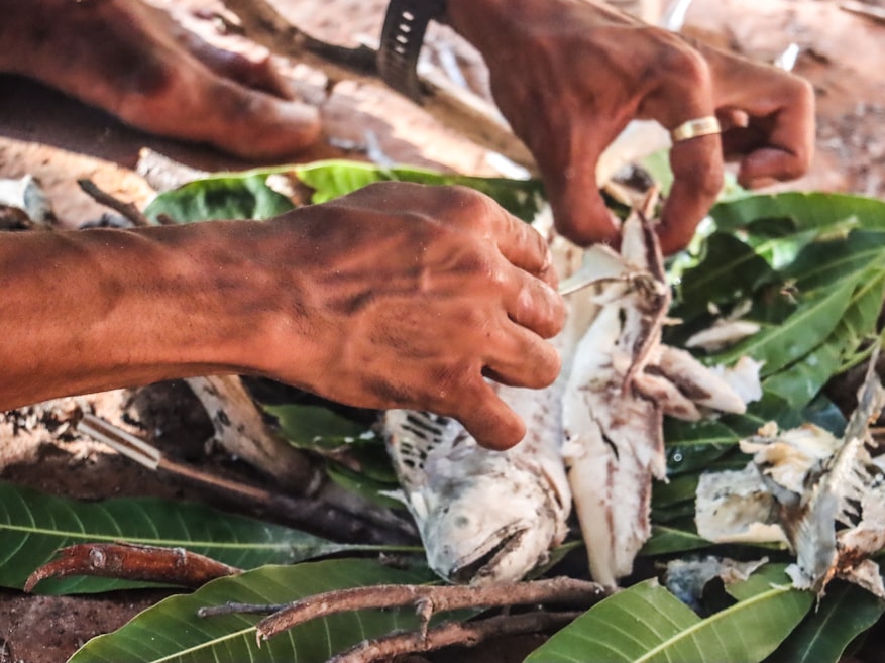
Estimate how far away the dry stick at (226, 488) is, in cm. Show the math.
Endpoints: (76, 424), (416, 544)
Actual size ≈ 14.9 cm
Size in the image = √((416 - 76)² + (544 - 424)²) = 361 px
Focal length ≈ 1980 px
Distance from the camera = focal length · actual size / size in the image = 1980 · 14.9 / 361 = 81.7 cm
